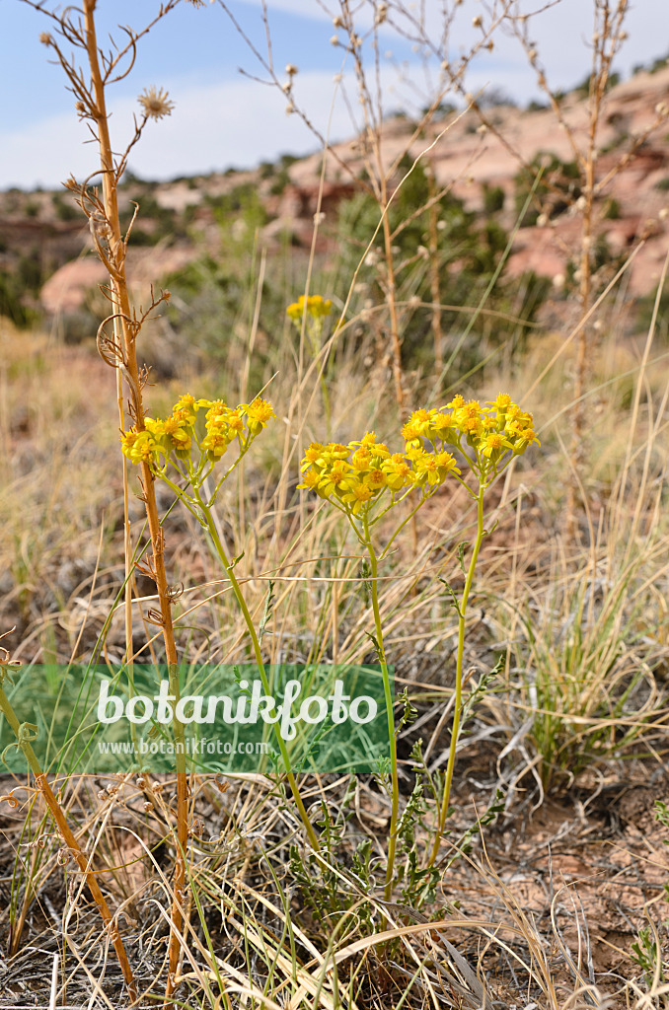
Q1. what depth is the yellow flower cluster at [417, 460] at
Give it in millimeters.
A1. 390 mm

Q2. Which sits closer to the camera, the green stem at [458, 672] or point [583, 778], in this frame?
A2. the green stem at [458, 672]

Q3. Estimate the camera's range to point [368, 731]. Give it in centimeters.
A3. 64.9 cm

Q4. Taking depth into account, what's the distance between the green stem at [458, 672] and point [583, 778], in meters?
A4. 0.286 m

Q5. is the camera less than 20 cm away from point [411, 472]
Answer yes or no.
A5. no

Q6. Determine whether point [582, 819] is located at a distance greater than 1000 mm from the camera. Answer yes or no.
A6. no

